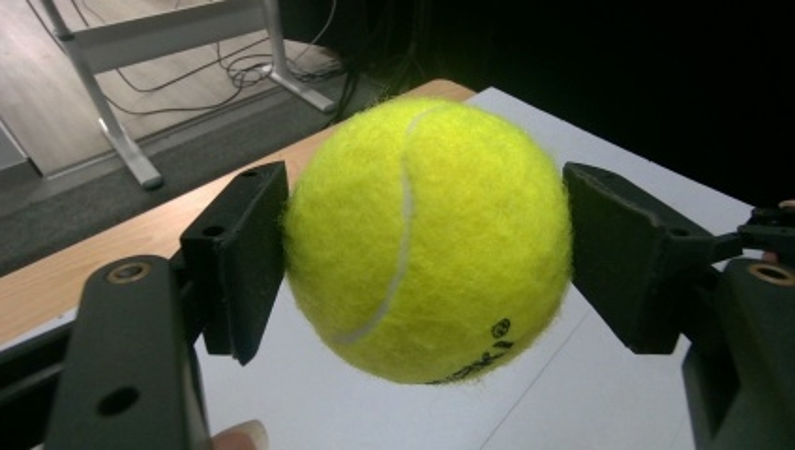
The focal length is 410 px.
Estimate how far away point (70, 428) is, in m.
0.046
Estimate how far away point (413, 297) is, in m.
0.082
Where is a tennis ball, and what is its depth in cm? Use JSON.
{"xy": [426, 218], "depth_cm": 8.0}
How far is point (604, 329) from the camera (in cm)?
34.4
